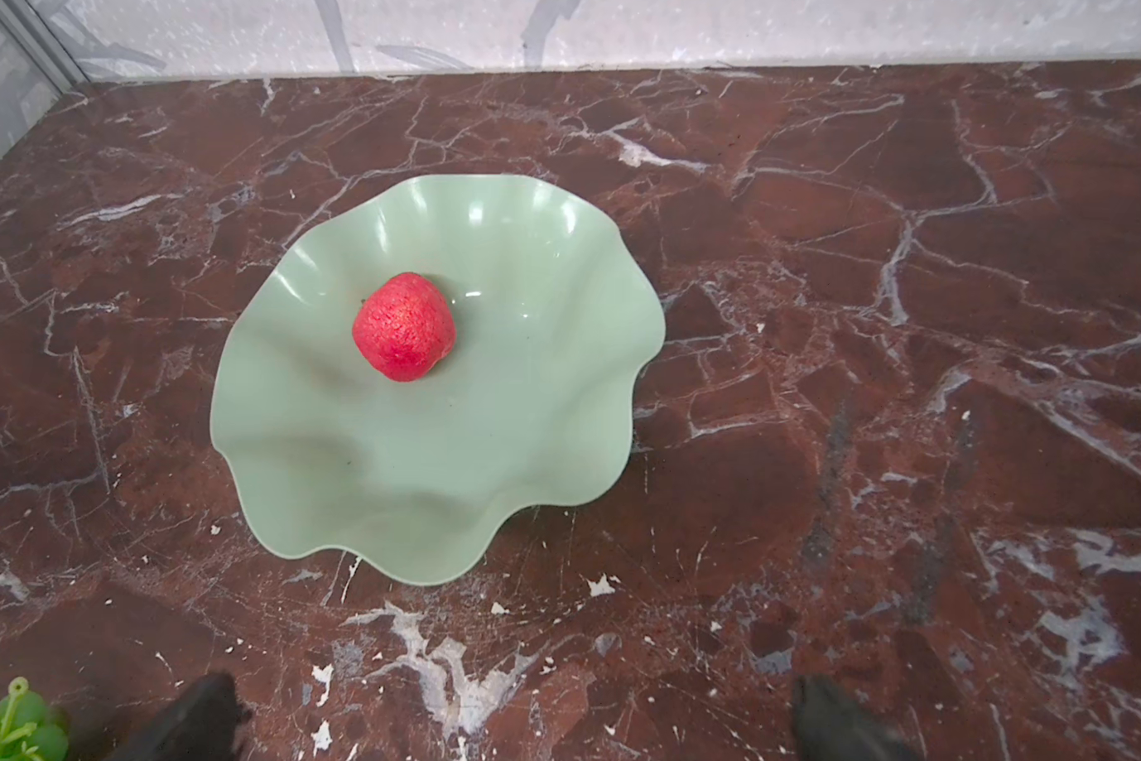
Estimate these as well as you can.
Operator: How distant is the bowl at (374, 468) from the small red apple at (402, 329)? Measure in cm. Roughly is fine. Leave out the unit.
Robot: 7
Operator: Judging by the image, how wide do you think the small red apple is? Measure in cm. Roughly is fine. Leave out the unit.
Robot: 5
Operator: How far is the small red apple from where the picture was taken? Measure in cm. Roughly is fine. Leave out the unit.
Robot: 31
